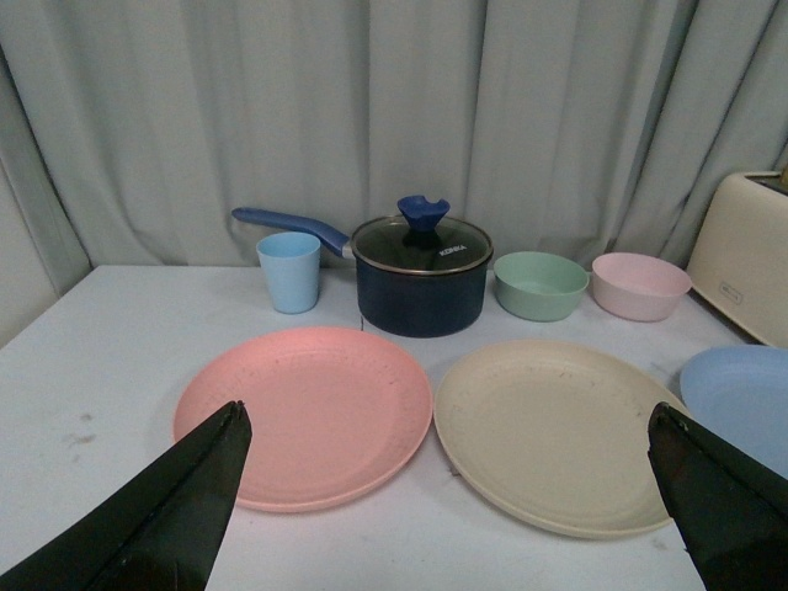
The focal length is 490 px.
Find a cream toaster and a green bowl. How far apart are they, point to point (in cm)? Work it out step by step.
Cream toaster: at (736, 267), depth ~ 59.5 cm
Green bowl: at (532, 296), depth ~ 58.6 cm
Offset across the image ~ 25.6 cm
Depth offset = 59.5 - 58.6 = 0.9 cm
Distance = sqrt(offset across the image**2 + depth offset**2) = sqrt(25.6**2 + 0.9**2) = 25.6 cm
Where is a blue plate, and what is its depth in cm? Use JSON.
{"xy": [734, 387], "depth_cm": 50.7}
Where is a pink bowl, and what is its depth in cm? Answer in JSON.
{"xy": [633, 273], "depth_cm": 68.0}
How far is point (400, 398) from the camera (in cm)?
47.1
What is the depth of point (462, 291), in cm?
55.5
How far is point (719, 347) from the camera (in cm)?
52.3
